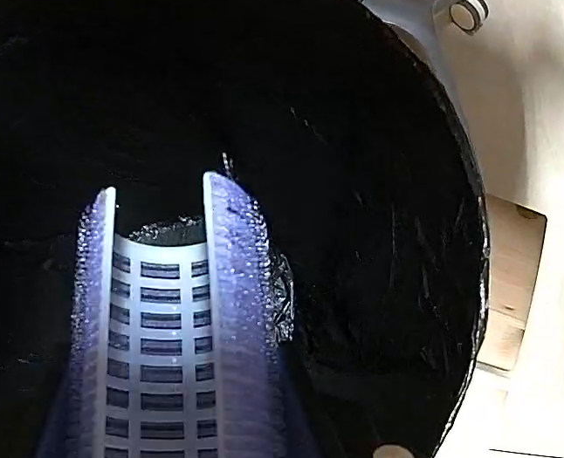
Along the viewing direction, how far away is the spot at pixel x=179, y=51? 15.8 cm
Say how far the spot at pixel x=321, y=417 is from the spot at pixel x=539, y=296. 81.4 cm
please estimate depth for the spot at pixel x=321, y=417 8.8 cm
Give me the range from the camera to the spot at pixel x=213, y=92. 16.2 cm
Which has more distance from the camera: the spot at pixel x=526, y=37 or the spot at pixel x=11, y=101? the spot at pixel x=526, y=37
At what distance from the camera does the spot at pixel x=221, y=53 appear? 15.6 cm
Give me the range from the camera to the spot at pixel x=539, y=296. 78.8 cm
Straight-line distance, the spot at pixel x=221, y=53 to the spot at pixel x=526, y=37? 92.4 cm
